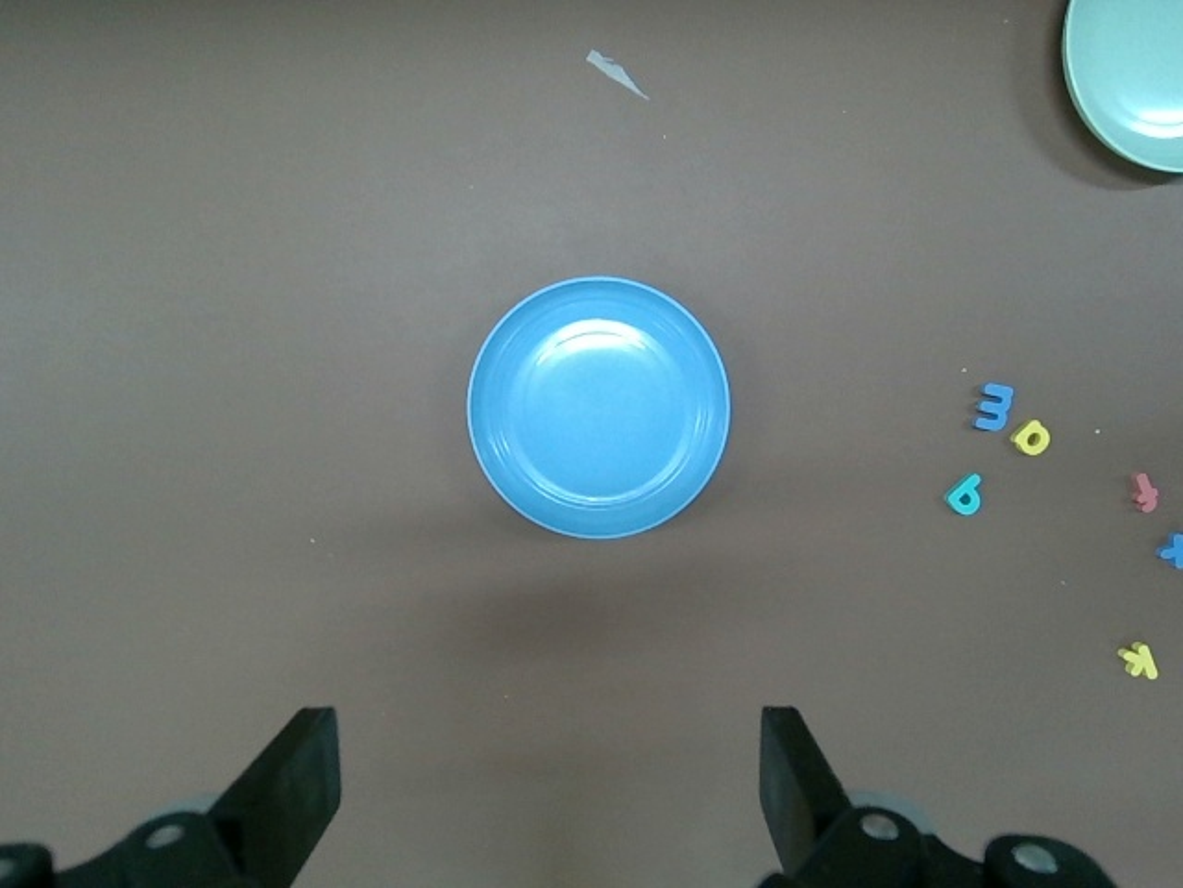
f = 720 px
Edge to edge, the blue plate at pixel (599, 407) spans 19.9 centimetres.
